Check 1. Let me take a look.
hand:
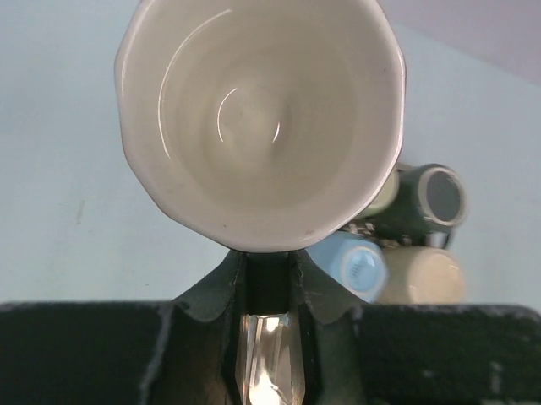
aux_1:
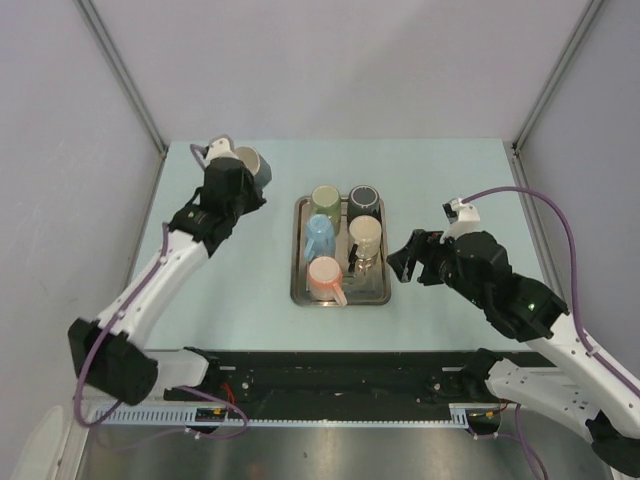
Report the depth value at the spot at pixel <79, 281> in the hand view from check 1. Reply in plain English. Somewhere near 32.8 cm.
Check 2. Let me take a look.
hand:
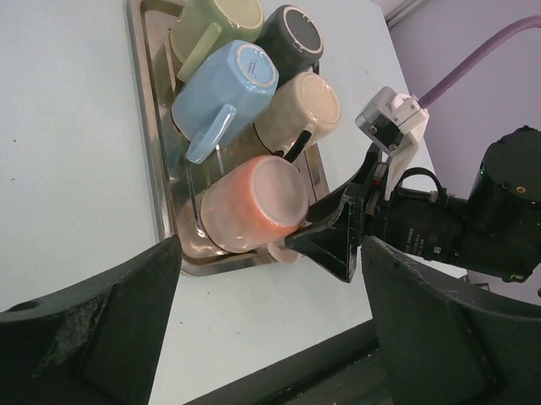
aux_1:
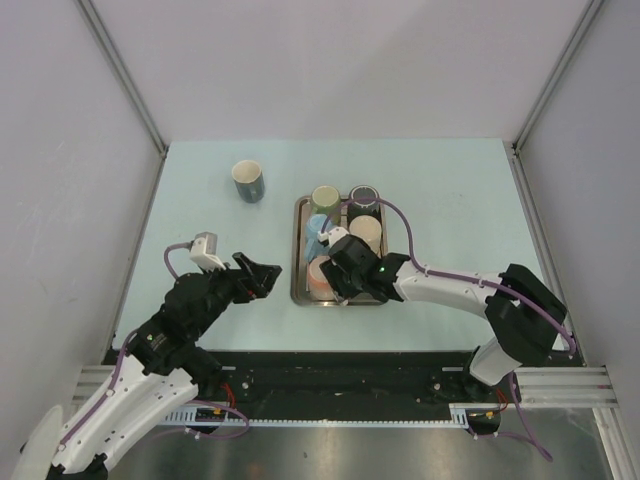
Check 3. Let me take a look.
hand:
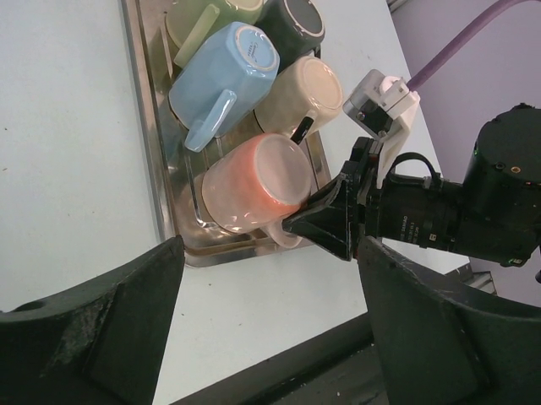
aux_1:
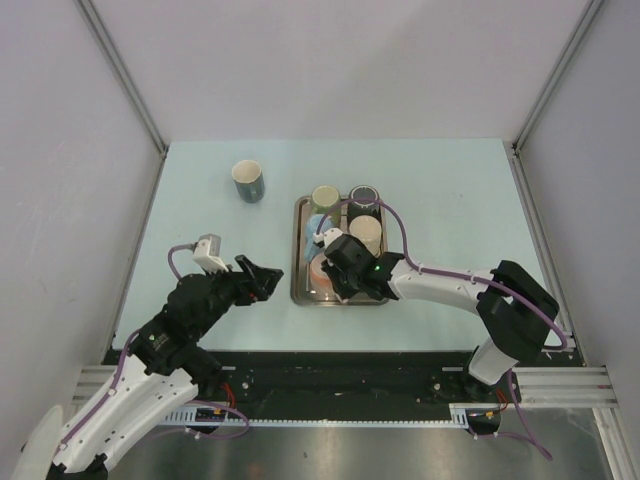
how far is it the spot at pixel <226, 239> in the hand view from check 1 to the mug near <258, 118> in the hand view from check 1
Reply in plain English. approx 4.9 cm
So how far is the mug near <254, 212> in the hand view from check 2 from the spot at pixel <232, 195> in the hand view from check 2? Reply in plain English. 3.0 cm
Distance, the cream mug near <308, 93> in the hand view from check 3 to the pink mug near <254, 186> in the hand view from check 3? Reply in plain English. Straight line: 15.3 cm.
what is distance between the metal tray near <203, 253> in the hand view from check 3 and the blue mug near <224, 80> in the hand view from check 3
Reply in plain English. It comes to 16.8 cm.
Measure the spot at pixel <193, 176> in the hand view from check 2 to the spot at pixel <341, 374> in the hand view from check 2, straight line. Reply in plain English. Looks like 30.9 cm.
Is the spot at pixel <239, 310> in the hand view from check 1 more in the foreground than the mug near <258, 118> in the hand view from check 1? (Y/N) Y
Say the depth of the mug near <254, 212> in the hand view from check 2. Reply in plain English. Around 29.8 cm.
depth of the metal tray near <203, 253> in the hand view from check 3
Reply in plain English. Looks like 33.4 cm.
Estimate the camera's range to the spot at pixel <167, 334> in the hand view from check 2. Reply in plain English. It's roughly 30.6 cm from the lens.
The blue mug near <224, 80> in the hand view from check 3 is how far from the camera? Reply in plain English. It's about 30.0 cm away.
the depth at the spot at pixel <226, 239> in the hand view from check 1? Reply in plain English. About 9.9 cm.
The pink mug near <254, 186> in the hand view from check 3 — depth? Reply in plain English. Depth: 29.2 cm.
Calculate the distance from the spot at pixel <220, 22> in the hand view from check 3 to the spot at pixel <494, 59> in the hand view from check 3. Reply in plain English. Looks like 66.7 cm.
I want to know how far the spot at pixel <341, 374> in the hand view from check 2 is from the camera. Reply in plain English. Maybe 42.1 cm.
